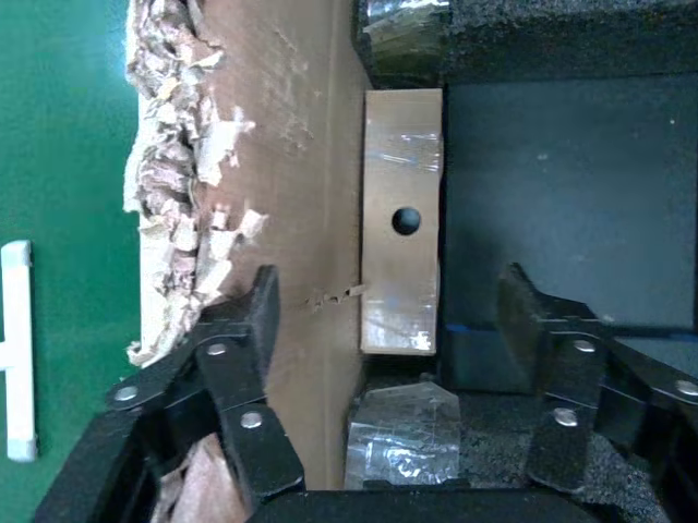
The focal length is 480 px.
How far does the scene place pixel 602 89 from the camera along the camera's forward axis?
293 mm

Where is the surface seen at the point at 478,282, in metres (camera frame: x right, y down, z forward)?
(0.087, 0.014, 0.316)

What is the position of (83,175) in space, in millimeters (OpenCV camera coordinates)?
(-194, -63, 350)

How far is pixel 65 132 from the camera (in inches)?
13.73

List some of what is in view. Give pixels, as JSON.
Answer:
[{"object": "box", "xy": [401, 217]}]

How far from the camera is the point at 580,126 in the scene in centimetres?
29.8

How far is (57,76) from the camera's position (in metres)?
0.345

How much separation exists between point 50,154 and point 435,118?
0.281 m

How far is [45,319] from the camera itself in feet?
1.217

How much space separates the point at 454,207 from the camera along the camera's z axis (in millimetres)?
316

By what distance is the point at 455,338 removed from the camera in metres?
0.319

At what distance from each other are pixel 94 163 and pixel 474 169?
0.270 metres

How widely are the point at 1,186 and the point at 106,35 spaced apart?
14.3 centimetres

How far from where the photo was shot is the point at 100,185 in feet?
1.139

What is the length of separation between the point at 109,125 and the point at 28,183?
0.271 ft
